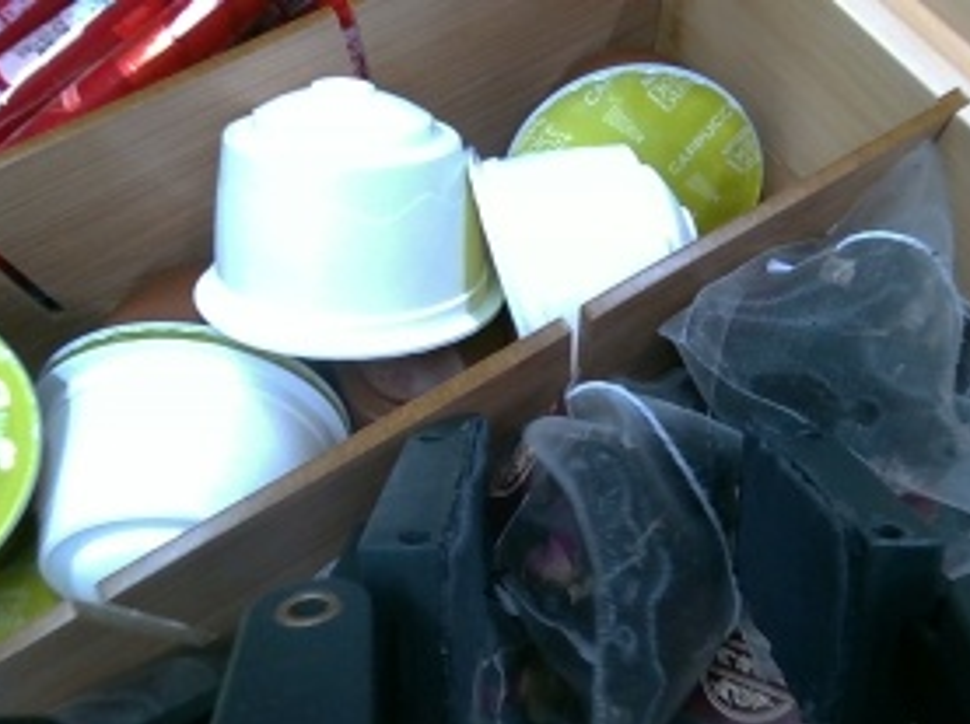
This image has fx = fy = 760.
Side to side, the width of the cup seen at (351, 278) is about 1.6 inches.
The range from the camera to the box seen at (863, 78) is 4.9 inches.
